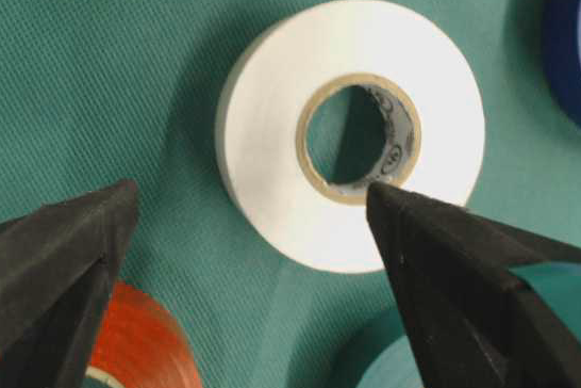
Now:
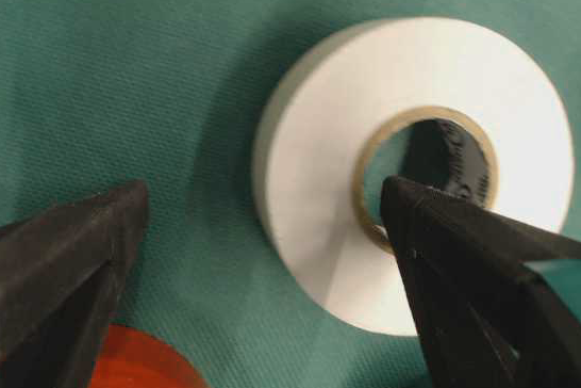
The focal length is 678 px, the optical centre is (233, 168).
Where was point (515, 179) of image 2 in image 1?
[436, 136]
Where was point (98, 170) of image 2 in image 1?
[83, 139]
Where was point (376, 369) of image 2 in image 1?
[331, 313]
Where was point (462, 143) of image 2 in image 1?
[392, 109]
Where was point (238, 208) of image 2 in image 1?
[204, 171]
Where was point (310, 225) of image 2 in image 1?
[263, 178]
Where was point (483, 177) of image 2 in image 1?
[409, 134]
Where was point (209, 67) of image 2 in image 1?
[175, 50]
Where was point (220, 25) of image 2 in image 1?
[183, 14]
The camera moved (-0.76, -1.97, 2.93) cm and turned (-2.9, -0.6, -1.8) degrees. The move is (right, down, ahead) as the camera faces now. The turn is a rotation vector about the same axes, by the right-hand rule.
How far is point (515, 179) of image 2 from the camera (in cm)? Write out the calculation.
Same point in image 1: (436, 136)
Lens distortion: small
With the camera's turn undone = (436, 136) rotated by (2.9, 0.6, 1.8) degrees = (446, 108)
Disparity in y = 108 − 179 = -71 px
Pixels from centre = 108 − 168 = -60 px
Depth = (focal length × move down − pixels from centre × move ahead) ÷ disparity = (678 × (-1.97) − (-60) × 2.93) ÷ (-71) = (-1335.66 − (-175.8)) ÷ (-71) = -1159.86 ÷ (-71) = 16.3 cm
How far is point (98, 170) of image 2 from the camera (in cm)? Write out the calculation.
Same point in image 1: (83, 139)
Lens distortion: small
With the camera's turn undone = (83, 139) rotated by (2.9, 0.6, 1.8) degrees = (91, 100)
Disparity in y = 100 − 170 = -70 px
Pixels from centre = 100 − 168 = -68 px
Depth = (focal length × move down − pixels from centre × move ahead) ÷ disparity = (678 × (-1.97) − (-68) × 2.93) ÷ (-70) = (-1335.66 − (-199.24)) ÷ (-70) = -1136.42 ÷ (-70) = 16.2 cm
